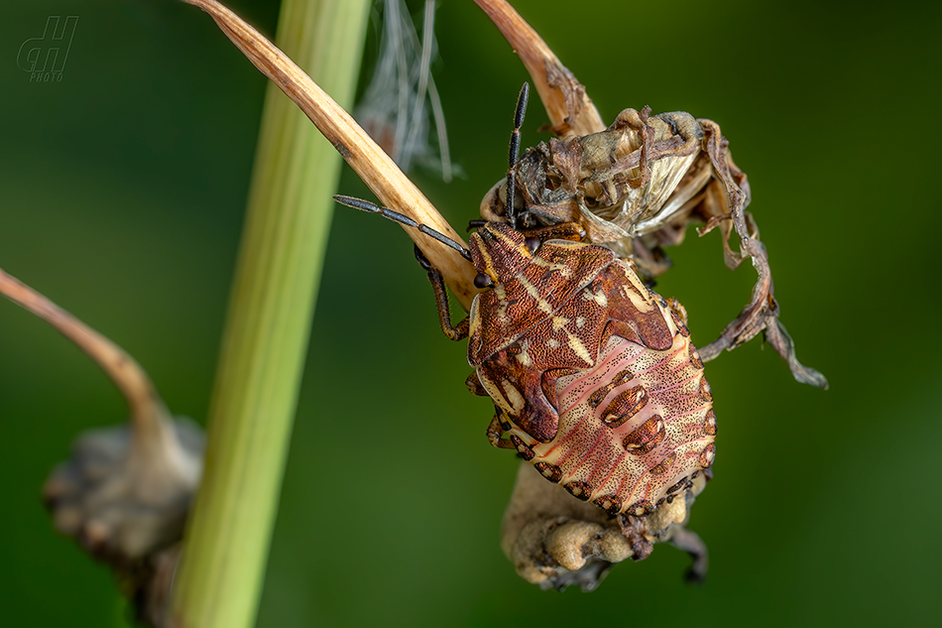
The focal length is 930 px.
Prompt: What is the real-world size of the brown dried husk @ (653, 205) at its longest? Report lengths in meters. A rough figure will do.
Response: 0.01 m

Prompt: Tell me how far into the scene the brown dried husk @ (653, 205) sits, measured from the camera. Report lengths in meters. A rough figure will do.
Response: 0.03 m

